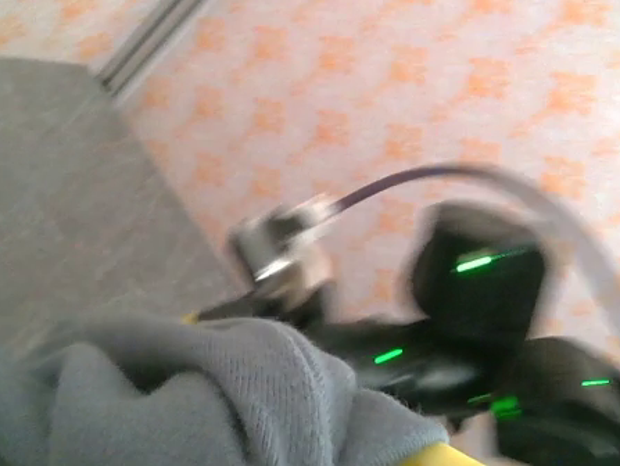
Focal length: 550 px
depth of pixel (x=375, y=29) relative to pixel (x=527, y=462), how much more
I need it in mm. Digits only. 390
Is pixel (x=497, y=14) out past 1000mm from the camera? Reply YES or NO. NO
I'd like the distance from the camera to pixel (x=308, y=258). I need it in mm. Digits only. 318
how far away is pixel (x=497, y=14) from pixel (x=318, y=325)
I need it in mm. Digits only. 496
